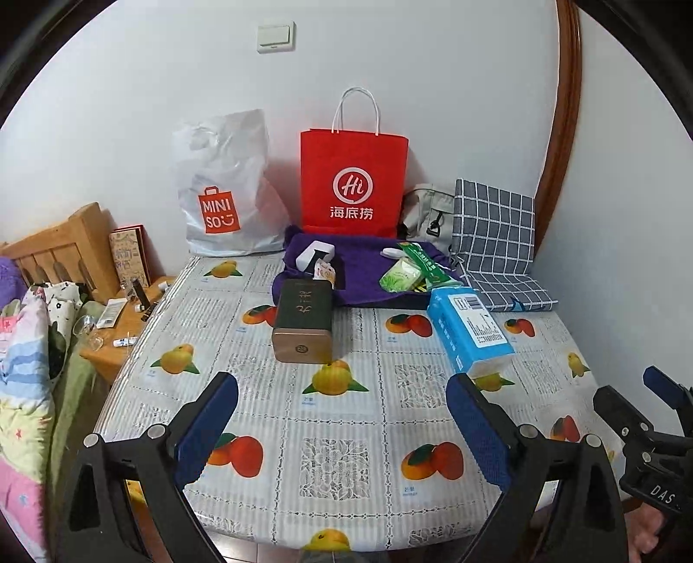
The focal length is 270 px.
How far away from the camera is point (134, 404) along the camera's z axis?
0.277m

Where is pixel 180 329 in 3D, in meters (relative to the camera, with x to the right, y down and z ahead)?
(-0.280, 0.050, 0.401)

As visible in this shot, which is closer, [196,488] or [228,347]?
[196,488]

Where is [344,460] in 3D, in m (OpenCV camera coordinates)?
(0.004, 0.186, 0.270)

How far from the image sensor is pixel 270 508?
21.5cm

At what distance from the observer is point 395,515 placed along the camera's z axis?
217 millimetres

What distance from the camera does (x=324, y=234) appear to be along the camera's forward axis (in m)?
0.605

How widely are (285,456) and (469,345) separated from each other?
0.283 meters

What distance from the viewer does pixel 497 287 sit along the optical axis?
0.520 meters

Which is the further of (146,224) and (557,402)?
(146,224)

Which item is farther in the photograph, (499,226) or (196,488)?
(499,226)

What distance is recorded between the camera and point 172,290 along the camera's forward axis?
0.476 meters

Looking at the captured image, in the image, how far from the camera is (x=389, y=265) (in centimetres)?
57.7

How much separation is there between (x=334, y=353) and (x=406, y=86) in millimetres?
611

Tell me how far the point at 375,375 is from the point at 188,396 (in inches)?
10.63

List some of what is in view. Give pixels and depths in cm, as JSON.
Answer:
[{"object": "grey bag", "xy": [429, 217], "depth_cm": 59.1}, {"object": "wooden bedside stand", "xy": [122, 321], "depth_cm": 61.8}, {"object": "green wipes pack", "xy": [401, 277], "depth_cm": 48.3}, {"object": "white Miniso bag", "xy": [221, 191], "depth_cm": 44.5}, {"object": "purple towel", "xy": [364, 282], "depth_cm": 52.5}, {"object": "folded blue-grey checked cloth", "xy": [498, 243], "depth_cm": 55.1}]

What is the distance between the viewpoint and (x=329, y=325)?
0.355 metres

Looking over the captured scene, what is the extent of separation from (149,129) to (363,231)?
67.4 centimetres
